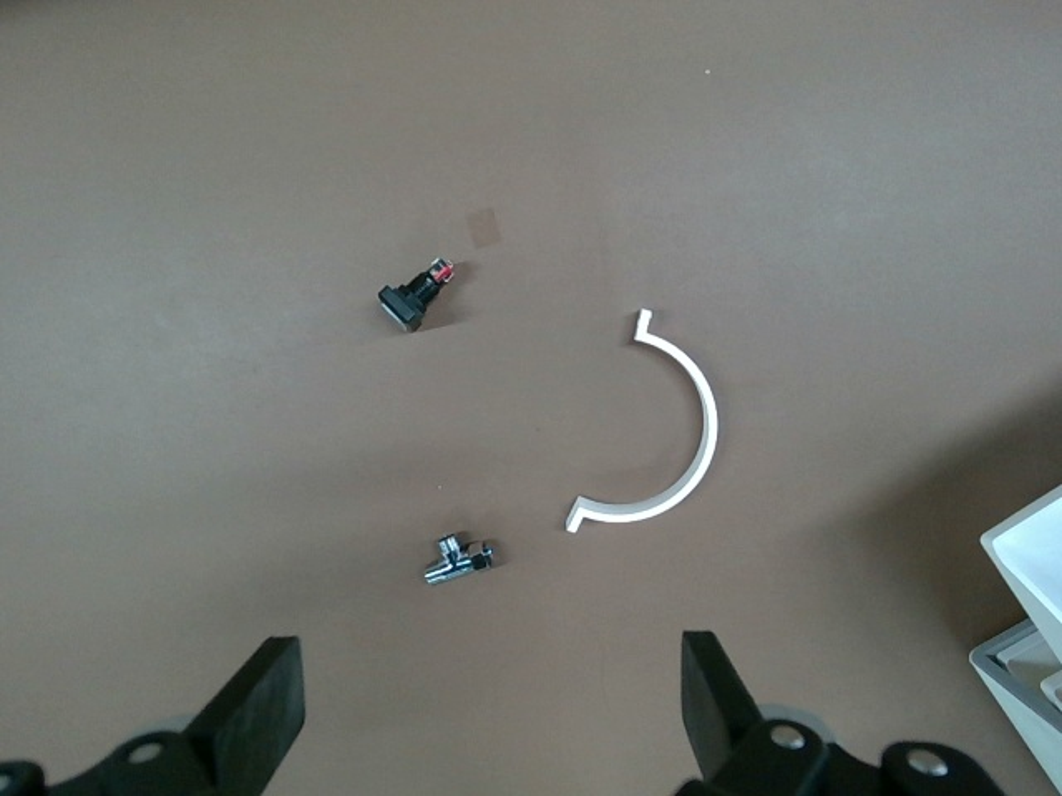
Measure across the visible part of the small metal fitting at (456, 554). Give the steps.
Physical span ≈ 3.5 cm
Edge pixels: (450, 534), (462, 574)
Span in pixels = sqrt((462 - 450)^2 + (574 - 534)^2) = 42 px
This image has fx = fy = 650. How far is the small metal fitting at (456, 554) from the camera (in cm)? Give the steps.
Depth = focal length * physical span / span in pixels = 650 * 3.5 / 42 = 54.2 cm
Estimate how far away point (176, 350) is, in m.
0.554
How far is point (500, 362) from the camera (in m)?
0.537
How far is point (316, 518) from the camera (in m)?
0.564
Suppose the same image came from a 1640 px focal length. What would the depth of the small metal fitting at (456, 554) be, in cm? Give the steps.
Depth = focal length * physical span / span in pixels = 1640 * 3.5 / 42 = 136.7 cm
